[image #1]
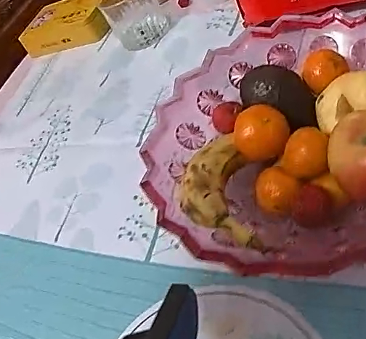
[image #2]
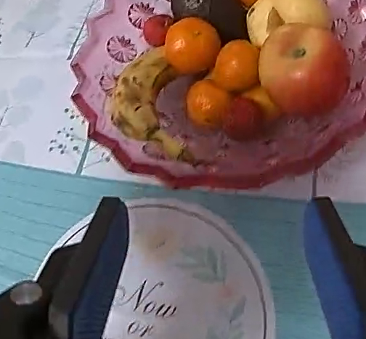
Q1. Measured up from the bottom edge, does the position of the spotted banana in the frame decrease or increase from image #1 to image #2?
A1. increase

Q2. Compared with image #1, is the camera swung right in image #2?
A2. yes

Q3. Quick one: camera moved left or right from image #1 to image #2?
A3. right

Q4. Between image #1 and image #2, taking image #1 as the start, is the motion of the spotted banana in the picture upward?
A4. yes

